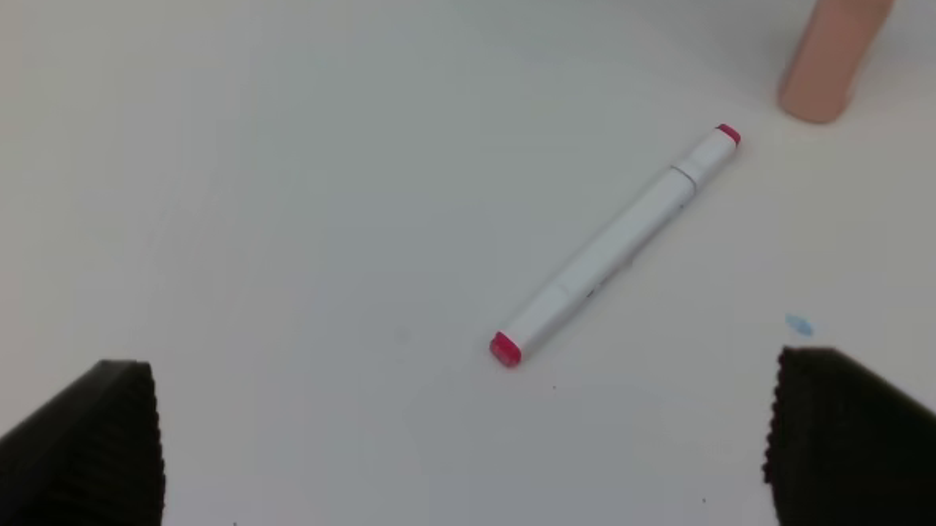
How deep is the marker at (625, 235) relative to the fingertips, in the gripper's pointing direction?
~23.9 centimetres

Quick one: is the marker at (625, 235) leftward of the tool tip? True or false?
false

